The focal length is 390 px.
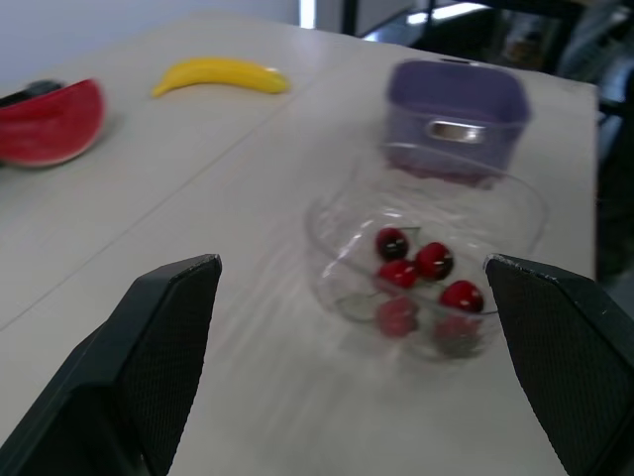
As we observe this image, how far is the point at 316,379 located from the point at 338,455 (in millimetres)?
48

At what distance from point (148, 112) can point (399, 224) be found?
1.185 ft

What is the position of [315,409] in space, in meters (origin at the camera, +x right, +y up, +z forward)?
(-0.001, -0.106, 0.240)

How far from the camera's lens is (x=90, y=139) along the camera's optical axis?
0.438 metres

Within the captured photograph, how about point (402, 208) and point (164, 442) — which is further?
point (402, 208)

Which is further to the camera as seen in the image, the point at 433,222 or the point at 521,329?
the point at 433,222

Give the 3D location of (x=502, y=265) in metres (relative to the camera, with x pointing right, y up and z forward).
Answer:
(0.045, -0.007, 0.094)

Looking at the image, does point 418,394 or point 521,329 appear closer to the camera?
point 521,329

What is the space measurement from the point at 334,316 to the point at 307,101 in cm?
35.2

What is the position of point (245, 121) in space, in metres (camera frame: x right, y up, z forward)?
(-0.092, 0.146, 0.492)

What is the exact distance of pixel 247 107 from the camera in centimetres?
51.8

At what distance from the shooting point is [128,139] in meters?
0.457

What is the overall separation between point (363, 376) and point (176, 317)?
208 mm

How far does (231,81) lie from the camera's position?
1.837 ft

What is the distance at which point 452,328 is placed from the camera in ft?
0.858

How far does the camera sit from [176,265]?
0.086 meters

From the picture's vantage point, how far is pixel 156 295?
7.0 cm

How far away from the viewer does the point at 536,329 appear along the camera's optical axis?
0.259 feet

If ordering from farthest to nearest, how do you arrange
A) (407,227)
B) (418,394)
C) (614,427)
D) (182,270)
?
(407,227), (418,394), (182,270), (614,427)

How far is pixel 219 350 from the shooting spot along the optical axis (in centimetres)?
26.6

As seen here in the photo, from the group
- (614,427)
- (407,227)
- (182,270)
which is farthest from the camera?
(407,227)

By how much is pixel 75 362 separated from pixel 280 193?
13.28 inches

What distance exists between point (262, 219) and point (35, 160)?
0.852 ft
